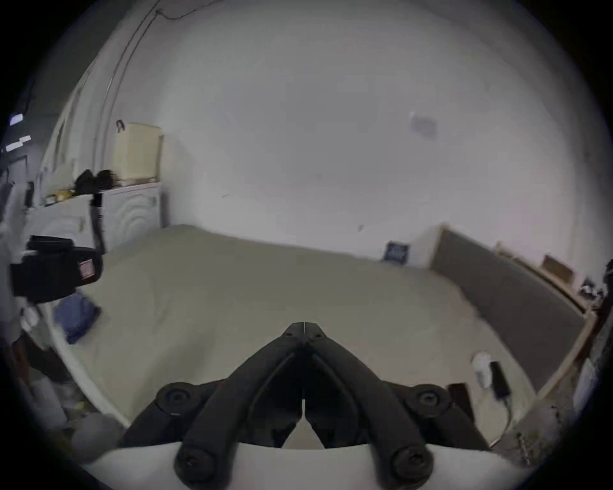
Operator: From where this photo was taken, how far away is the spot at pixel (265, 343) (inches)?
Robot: 16.7 inches
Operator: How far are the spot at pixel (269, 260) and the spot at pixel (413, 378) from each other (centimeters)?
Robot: 79.9 centimeters
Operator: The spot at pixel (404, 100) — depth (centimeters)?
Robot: 86.0 centimeters
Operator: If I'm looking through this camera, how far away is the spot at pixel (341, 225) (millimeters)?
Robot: 1195 millimeters
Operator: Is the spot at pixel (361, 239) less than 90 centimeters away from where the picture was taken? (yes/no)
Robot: no
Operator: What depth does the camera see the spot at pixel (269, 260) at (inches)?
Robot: 36.3 inches
